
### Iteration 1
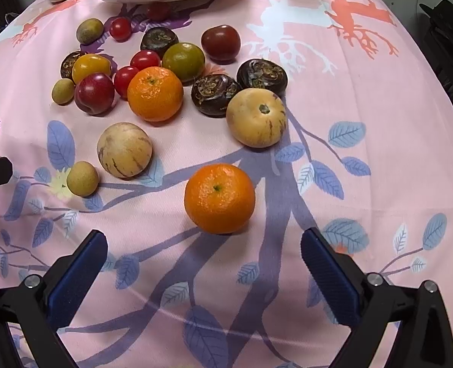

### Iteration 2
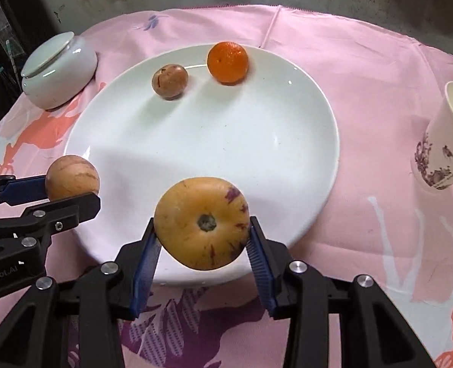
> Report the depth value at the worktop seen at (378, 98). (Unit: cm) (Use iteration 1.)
It's about 19.9 cm away.
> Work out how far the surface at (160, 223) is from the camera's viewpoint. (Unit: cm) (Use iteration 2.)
Close to 10.3 cm.
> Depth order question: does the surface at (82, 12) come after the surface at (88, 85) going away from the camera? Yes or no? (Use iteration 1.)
Yes
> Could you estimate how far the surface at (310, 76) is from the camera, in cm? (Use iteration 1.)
21.0 cm, roughly.
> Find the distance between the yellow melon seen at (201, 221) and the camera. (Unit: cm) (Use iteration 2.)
The yellow melon seen at (201, 221) sits about 10.1 cm away.
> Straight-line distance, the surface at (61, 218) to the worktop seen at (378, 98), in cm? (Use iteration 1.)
Looks like 31.8 cm.
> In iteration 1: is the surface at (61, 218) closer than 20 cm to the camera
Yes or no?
Yes
